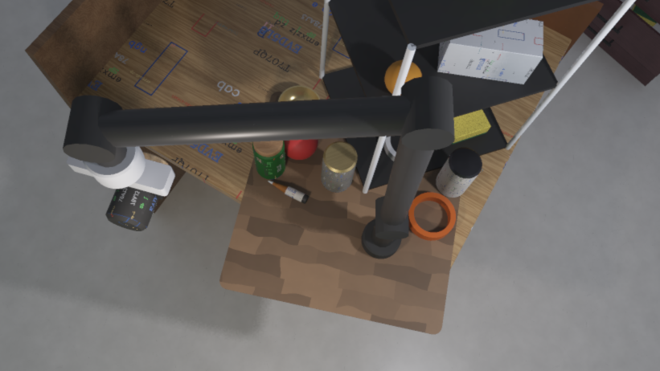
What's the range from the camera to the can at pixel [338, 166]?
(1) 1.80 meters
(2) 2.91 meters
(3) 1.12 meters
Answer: 3
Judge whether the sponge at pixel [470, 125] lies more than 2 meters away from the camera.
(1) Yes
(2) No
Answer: 2
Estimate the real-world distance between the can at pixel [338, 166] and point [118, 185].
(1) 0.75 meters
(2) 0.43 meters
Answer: 2
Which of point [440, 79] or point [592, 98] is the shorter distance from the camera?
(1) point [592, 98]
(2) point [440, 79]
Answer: 2
